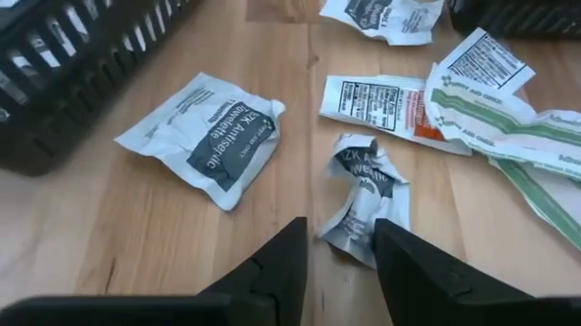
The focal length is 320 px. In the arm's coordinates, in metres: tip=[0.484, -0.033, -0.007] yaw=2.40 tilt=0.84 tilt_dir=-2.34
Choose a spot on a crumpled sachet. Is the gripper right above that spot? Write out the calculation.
Crumpled sachet: at (359, 198)
Going straight down, the gripper lands at: (344, 230)
Error right in the image: about 0.004 m
Error up in the image: about 0.010 m
Image right, in the arm's axes = (cos(yaw), sin(yaw)) = (cos(2.40), sin(2.40)) = (-0.737, 0.675)
Image up, in the arm's axes = (-sin(yaw), cos(yaw)) = (-0.675, -0.737)
Move = error right * image right + error up * image up = 0.004 * (-0.737, 0.675) + 0.010 * (-0.675, -0.737) = (-0.010, -0.005) m
Target = tip + move = (0.484, -0.033) + (-0.010, -0.005) = (0.474, -0.038) m
Distance to move = sqrt((-0.010)^2 + (-0.005)^2) = 0.011 m
Lined up (within 0.02 m)? 0.011 < 0.02, so yes
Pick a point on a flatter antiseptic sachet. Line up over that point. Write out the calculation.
Flatter antiseptic sachet: at (207, 135)
Going straight down, the gripper lands at: (344, 230)
Error right in the image: about -0.052 m
Error up in the image: about 0.035 m
Image right, in the arm's axes = (cos(yaw), sin(yaw)) = (cos(2.40), sin(2.40)) = (-0.737, 0.675)
Image up, in the arm's axes = (-sin(yaw), cos(yaw)) = (-0.675, -0.737)
Move = error right * image right + error up * image up = -0.052 * (-0.737, 0.675) + 0.035 * (-0.675, -0.737) = (0.015, -0.061) m
Target = tip + move = (0.484, -0.033) + (0.015, -0.061) = (0.499, -0.094) m
Distance to move = sqrt(0.015^2 + (-0.061)^2) = 0.063 m
Already lined up (within 0.02 m)? 0.063 >= 0.02, so no
